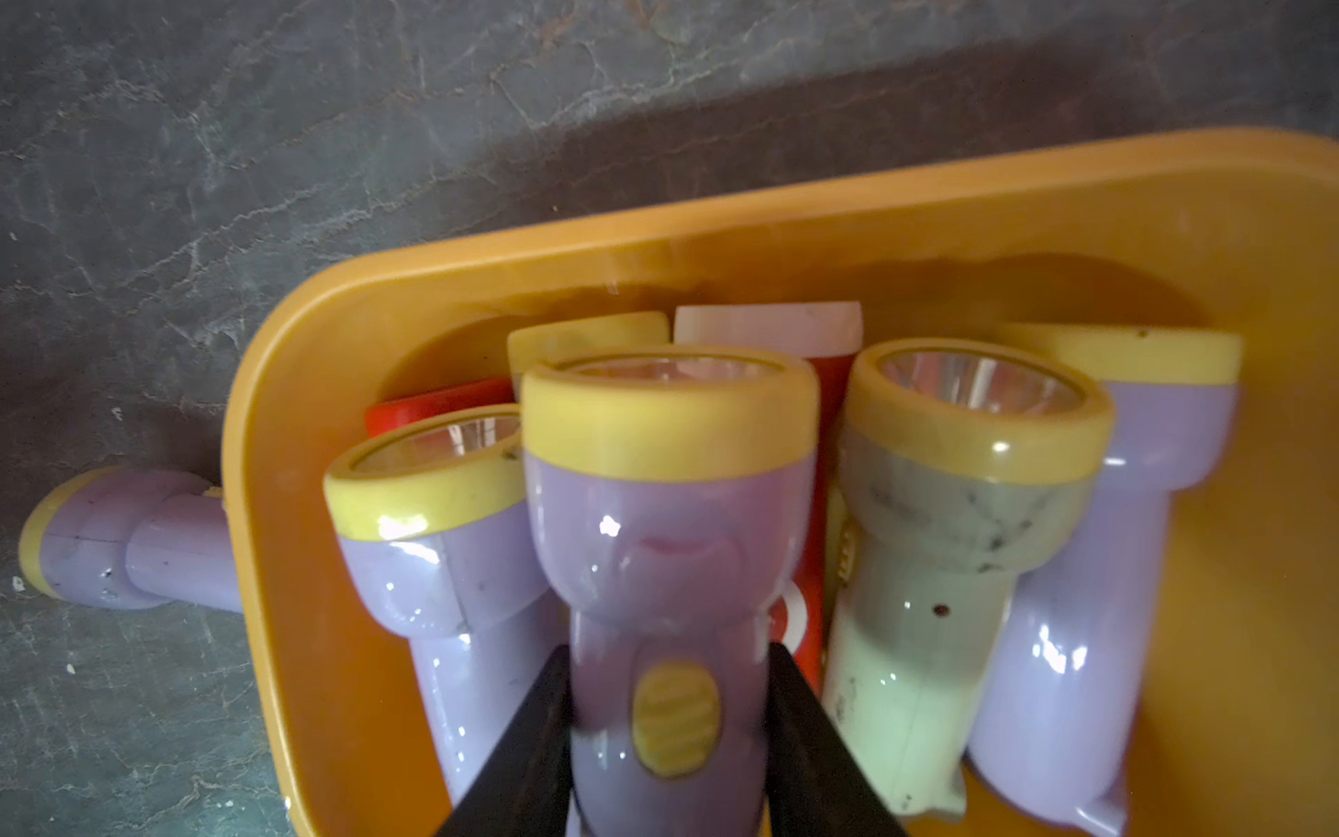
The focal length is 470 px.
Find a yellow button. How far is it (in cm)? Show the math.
Pixel: (676, 699)
Opposite edges: (676, 661), (676, 777)
Apparent size = 777 - 661 = 116 px
Real size ~ 1.7 cm
Distance from the camera = focal length * real size / apparent size = 470 * 1.7 / 116 = 6.9 cm
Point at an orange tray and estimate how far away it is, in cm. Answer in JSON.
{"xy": [1178, 228], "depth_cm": 9.0}
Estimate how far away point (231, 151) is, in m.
0.175
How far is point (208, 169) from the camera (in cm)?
17.7
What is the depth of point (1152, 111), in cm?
12.9
